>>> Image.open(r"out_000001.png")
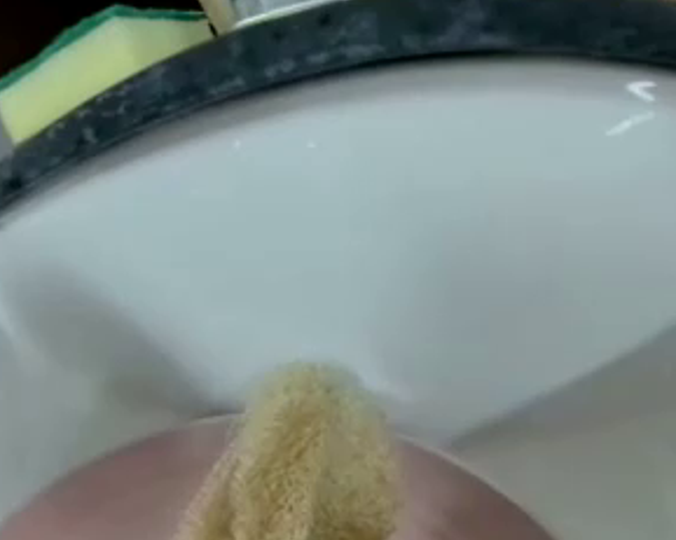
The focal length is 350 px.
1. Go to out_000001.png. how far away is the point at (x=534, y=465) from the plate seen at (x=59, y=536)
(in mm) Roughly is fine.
205 millimeters
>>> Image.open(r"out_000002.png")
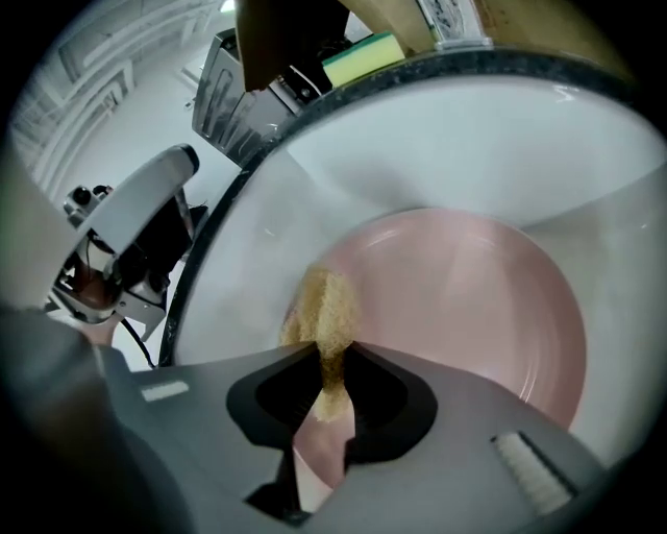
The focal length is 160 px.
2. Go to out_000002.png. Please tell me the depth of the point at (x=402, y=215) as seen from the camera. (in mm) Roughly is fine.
156 millimeters
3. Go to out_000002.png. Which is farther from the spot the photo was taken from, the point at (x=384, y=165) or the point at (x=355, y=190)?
the point at (x=355, y=190)
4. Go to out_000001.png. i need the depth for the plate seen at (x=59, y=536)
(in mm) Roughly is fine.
100 millimeters
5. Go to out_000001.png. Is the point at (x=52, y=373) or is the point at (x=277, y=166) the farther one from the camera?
the point at (x=52, y=373)
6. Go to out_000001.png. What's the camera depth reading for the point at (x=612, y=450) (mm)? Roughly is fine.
96 millimeters
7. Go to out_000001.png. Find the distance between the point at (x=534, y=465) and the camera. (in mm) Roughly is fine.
107 millimeters
